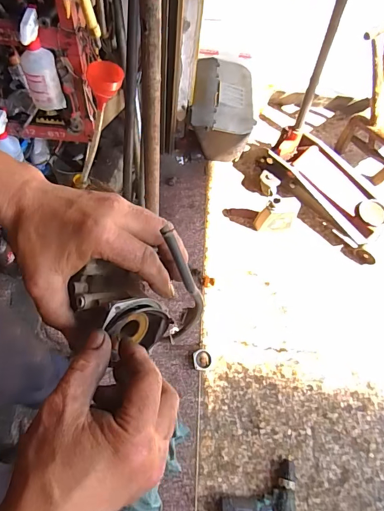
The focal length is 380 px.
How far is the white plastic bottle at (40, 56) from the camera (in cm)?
84.2
